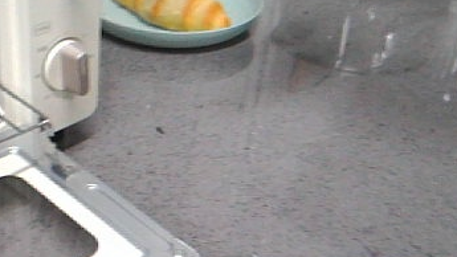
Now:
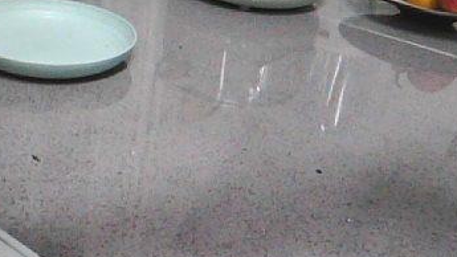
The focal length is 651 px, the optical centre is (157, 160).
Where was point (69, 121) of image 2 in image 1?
[192, 92]
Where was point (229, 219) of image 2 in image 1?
[368, 201]
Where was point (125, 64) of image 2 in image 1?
[248, 32]
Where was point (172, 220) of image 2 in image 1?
[305, 200]
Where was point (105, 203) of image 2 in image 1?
[233, 180]
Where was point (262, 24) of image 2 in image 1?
out of view
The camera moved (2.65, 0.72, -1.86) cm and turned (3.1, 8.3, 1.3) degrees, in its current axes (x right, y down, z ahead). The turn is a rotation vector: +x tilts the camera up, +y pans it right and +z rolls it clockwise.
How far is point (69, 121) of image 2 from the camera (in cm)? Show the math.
In image 1: (192, 92)
Lens distortion: small
Without the rotation = (192, 92) rotated by (-3.1, -8.3, -1.3) degrees = (96, 128)
Disparity in x = 96 - 69 = 27 px
Pixels from centre = 96 - 157 = -61 px
Depth = (focal length * move right - pixels from centre * move ahead) / disparity = (651 * 2.65 - (-61) * (-1.86)) / 27 = (1725.15 - 113.46) / 27 = 1611.69 / 27 = 59.7 cm
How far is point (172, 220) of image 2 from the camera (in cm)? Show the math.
In image 1: (305, 200)
Lens distortion: small
Without the rotation = (305, 200) rotated by (-3.1, -8.3, -1.3) degrees = (210, 232)
Disparity in x = 210 - 172 = 38 px
Pixels from centre = 210 - 157 = 53 px
Depth = (focal length * move right - pixels from centre * move ahead) / disparity = (651 * 2.65 - 53 * (-1.86)) / 38 = (1725.15 - (-98.58)) / 38 = 1823.73 / 38 = 48.0 cm
